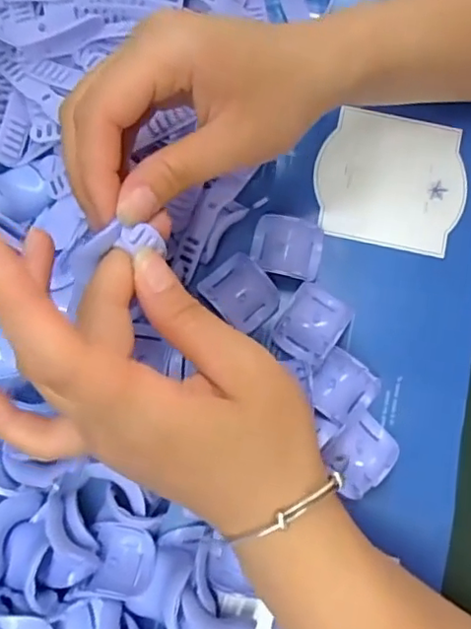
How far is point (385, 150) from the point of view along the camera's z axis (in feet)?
1.090

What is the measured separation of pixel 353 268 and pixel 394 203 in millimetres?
45

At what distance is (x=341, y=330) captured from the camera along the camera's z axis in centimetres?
30.6

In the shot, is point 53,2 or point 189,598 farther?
point 53,2

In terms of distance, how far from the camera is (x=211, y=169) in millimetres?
232

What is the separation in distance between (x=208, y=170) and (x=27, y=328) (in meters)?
0.099

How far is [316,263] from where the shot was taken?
31.6 centimetres

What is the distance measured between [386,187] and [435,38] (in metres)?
0.090

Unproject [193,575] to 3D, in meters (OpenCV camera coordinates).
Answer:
(-0.018, 0.116, 0.291)

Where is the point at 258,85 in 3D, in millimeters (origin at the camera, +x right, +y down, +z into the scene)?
(9, -89, 225)

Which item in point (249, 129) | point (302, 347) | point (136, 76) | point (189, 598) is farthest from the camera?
point (302, 347)

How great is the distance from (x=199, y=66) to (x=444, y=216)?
17.5 cm

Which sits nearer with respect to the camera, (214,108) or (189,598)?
(214,108)

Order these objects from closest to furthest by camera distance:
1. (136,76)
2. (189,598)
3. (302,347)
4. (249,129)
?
(136,76)
(249,129)
(189,598)
(302,347)

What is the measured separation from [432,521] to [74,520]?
170 millimetres

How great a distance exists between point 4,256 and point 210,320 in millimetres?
83

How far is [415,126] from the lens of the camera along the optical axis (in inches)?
13.11

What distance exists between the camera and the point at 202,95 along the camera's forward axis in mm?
226

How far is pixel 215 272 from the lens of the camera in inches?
12.71

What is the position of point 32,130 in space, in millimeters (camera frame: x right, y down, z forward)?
(-110, -101, 331)

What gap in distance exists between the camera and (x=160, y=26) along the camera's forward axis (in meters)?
0.208

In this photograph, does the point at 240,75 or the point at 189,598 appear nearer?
the point at 240,75

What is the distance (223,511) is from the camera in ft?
0.735
